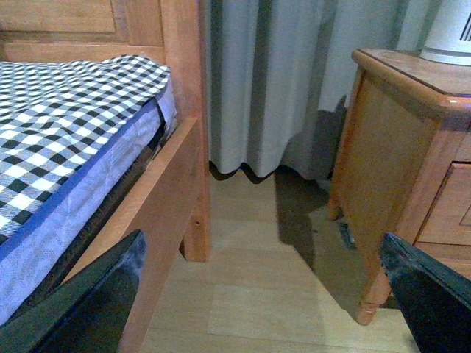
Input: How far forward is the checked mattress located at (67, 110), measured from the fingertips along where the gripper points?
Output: Around 0.199 m forward.
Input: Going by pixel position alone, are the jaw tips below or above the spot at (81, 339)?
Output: The jaw tips appear above the spot at (81, 339) in the 2D image.
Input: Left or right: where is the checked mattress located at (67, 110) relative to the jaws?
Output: Left, no doubt.
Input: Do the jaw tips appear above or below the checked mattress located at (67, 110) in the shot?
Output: In the shot, the jaw tips are below the checked mattress located at (67, 110).
